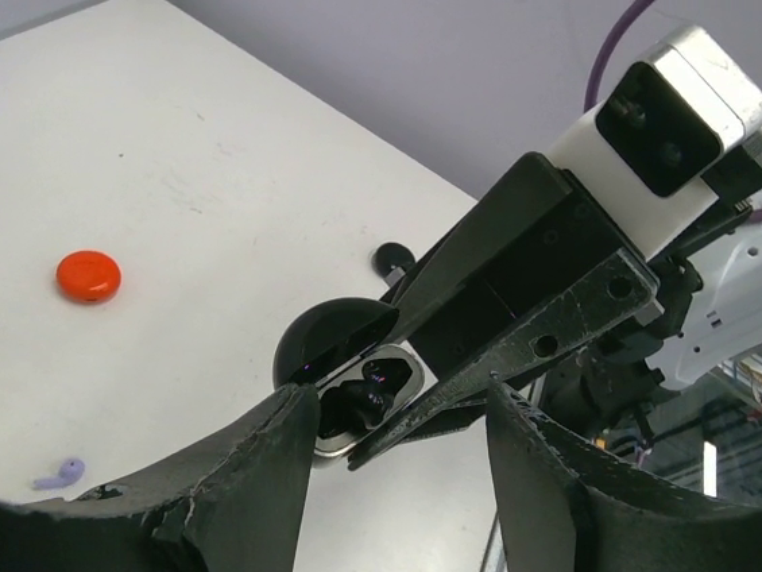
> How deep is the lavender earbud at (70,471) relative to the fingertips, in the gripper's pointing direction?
I'd say 7.7 centimetres.
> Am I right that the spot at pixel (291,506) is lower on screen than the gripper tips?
Yes.
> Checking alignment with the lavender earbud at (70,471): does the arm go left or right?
Going by the photo, left.
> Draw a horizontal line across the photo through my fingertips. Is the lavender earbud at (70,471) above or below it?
The lavender earbud at (70,471) appears below the fingertips in the photo.
